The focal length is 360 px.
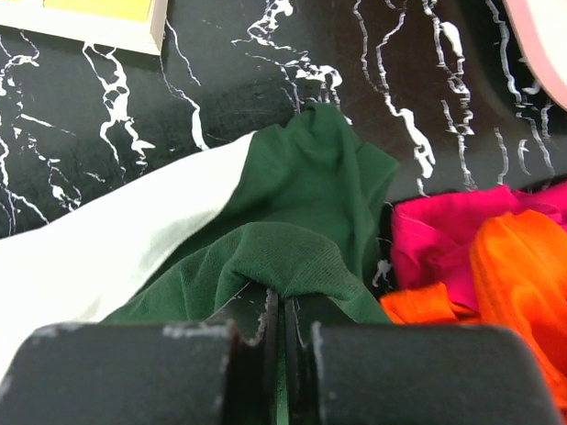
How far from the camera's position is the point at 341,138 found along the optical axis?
0.22 m

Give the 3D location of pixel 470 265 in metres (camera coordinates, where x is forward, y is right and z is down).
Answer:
(0.206, 0.108, 0.031)

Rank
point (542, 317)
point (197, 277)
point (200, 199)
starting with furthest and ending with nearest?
point (200, 199)
point (542, 317)
point (197, 277)

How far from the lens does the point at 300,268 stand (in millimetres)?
105

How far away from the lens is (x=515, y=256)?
0.611 ft

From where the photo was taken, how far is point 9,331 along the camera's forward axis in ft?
0.66

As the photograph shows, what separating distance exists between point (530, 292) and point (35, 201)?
28.0 cm

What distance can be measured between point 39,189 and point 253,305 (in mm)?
192

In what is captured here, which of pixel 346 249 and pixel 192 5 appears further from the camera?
pixel 192 5

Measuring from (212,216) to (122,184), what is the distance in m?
0.06

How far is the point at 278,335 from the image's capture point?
0.08 metres

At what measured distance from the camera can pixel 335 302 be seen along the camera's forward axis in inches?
3.76

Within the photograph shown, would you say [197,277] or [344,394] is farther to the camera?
[197,277]

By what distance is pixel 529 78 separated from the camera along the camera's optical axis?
27.6 cm

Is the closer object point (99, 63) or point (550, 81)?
point (99, 63)

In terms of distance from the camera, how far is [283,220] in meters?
0.21

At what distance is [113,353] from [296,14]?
10.16 inches

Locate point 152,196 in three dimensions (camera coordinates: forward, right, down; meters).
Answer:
(0.213, -0.078, -0.009)

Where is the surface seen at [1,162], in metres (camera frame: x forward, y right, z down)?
(0.213, -0.168, -0.030)

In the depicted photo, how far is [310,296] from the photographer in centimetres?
9.6

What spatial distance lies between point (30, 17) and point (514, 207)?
0.31 meters

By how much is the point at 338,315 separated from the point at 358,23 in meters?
0.23

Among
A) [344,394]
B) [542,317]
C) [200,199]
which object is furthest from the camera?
[200,199]
